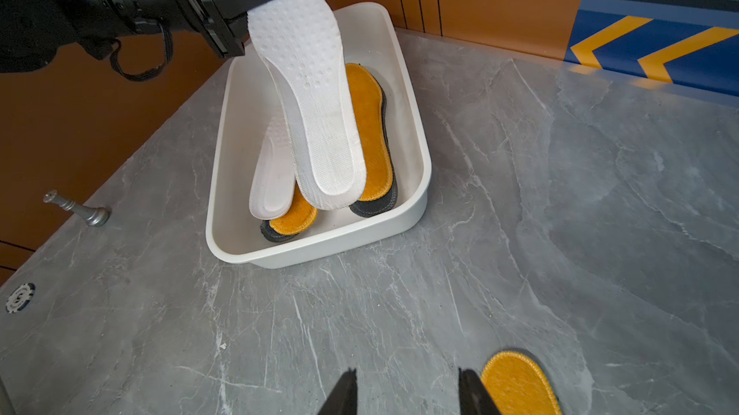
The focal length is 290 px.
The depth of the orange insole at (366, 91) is 41.9 centimetres.
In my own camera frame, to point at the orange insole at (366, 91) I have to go up.
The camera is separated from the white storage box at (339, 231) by 28.1 centimetres.
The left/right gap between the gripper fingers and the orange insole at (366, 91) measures 6.4 centimetres left.
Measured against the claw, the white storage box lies left.
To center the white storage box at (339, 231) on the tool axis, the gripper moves 6.7 centimetres left and 4.7 centimetres down.
